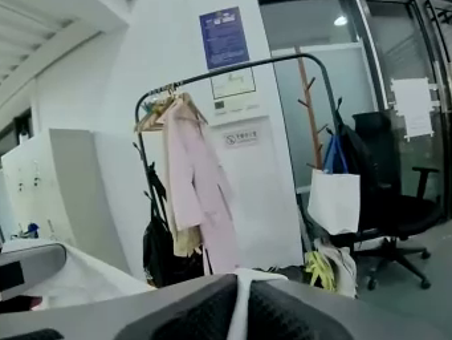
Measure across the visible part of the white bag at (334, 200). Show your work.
True span ≈ 28.3 cm
Edges: (331, 234), (337, 174)
Apparent span = sqrt((337 - 331)^2 + (234 - 174)^2) = 60 px
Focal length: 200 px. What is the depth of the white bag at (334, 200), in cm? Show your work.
Distance from the camera = focal length * true span / apparent span = 200 * 28.3 / 60 = 94.3 cm
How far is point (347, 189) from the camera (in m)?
0.853
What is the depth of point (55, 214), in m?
1.168
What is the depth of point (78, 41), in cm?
136.3
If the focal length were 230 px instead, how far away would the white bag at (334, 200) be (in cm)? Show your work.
Distance from the camera = focal length * true span / apparent span = 230 * 28.3 / 60 = 108.5 cm
